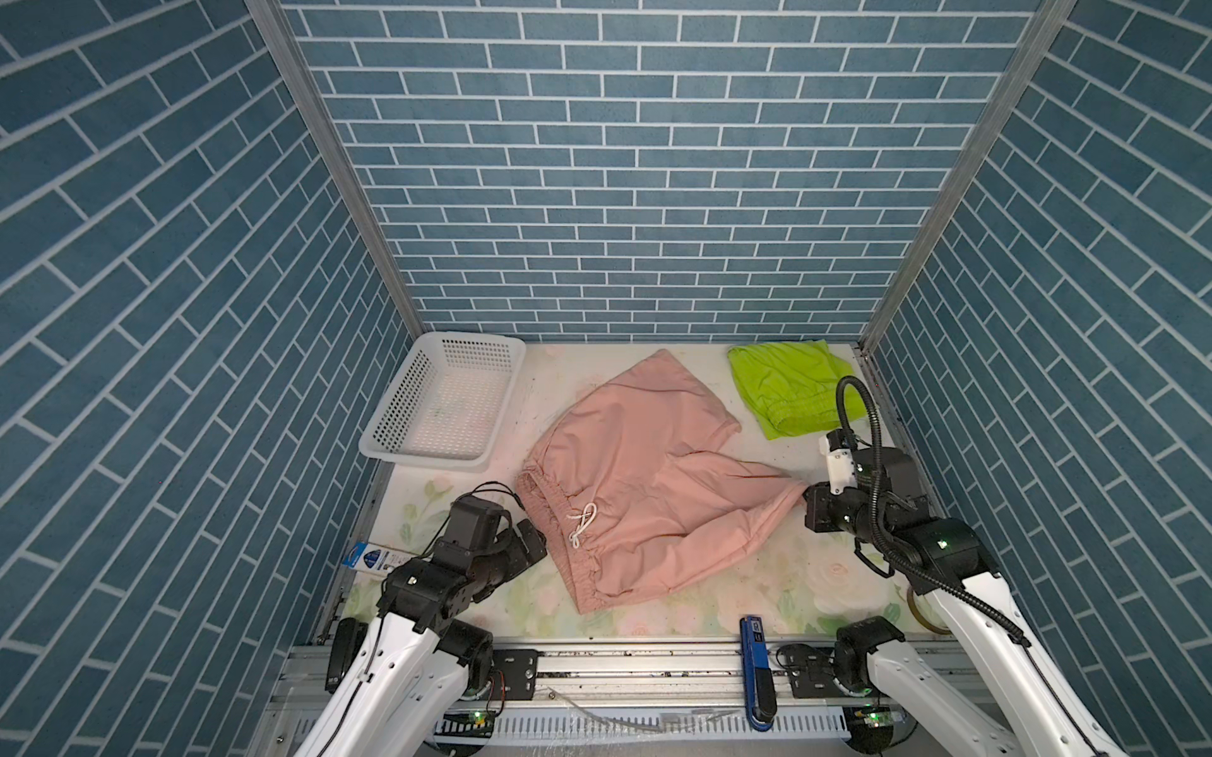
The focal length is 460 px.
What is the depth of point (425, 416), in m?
1.09
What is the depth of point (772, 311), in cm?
120.8
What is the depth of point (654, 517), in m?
0.91
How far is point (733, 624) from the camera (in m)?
0.80
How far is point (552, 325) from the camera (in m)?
1.25
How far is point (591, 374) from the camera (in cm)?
118.0
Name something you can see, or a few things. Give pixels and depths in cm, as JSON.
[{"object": "blue handheld tool", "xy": [752, 630], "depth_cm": 76.5}]
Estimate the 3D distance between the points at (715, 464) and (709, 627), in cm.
31.6
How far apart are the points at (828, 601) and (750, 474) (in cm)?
26.6
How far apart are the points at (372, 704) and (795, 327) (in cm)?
116.0
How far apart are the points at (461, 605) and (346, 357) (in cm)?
62.3
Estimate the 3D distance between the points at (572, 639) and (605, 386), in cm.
56.0
